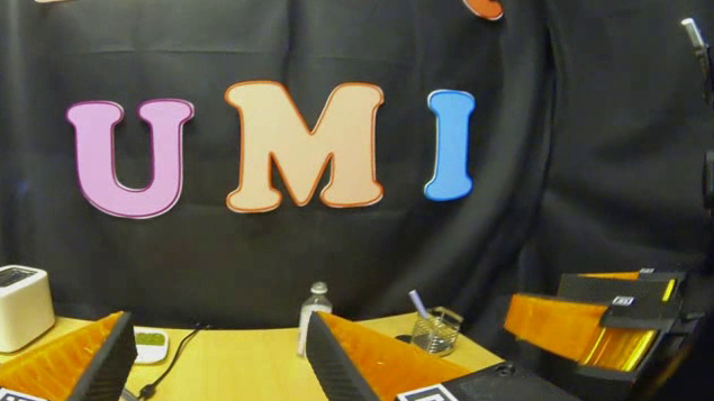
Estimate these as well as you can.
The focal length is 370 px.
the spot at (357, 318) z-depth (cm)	85
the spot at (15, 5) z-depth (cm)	46
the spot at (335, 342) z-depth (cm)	13
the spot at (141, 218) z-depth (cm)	68
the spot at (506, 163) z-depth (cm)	83
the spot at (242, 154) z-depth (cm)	70
